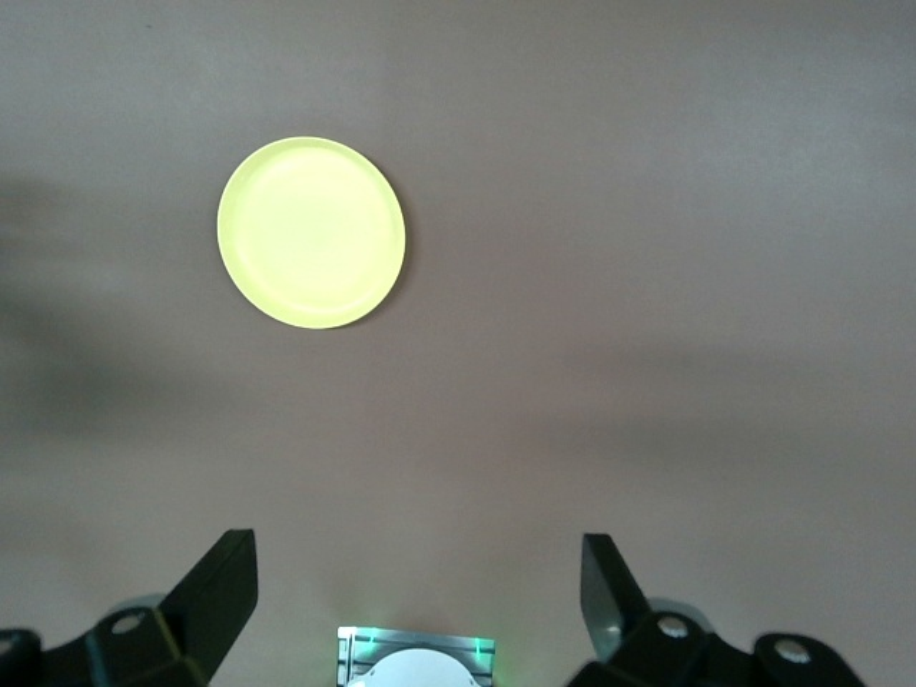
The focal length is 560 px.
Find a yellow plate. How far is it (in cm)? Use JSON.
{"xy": [309, 221], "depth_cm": 55.3}
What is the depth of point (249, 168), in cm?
53.4
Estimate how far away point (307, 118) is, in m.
0.529
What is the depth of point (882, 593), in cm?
65.3
